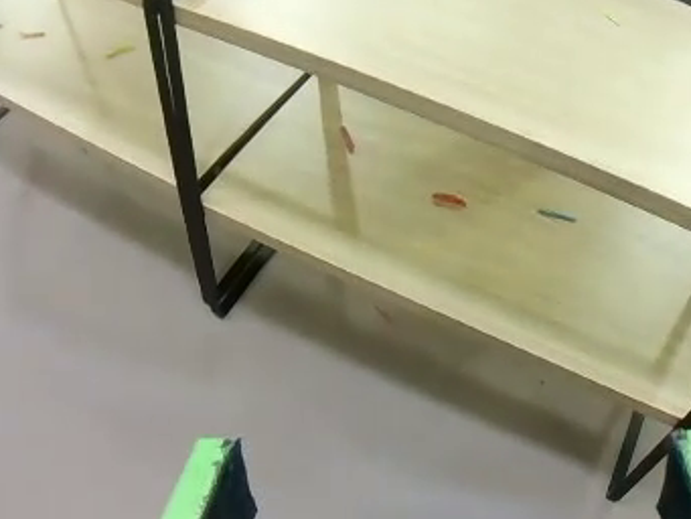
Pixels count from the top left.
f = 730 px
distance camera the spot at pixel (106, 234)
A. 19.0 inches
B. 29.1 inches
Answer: B. 29.1 inches
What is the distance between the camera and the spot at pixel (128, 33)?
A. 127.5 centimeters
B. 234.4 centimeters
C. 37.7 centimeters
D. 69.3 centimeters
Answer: D. 69.3 centimeters
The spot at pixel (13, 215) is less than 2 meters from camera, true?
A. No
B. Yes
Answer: B. Yes
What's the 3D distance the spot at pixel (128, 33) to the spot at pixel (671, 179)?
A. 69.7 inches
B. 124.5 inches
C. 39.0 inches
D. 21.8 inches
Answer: D. 21.8 inches
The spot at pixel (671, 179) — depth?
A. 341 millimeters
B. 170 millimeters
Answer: A. 341 millimeters
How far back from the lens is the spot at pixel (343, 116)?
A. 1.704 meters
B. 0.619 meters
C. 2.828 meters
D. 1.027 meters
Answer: B. 0.619 meters
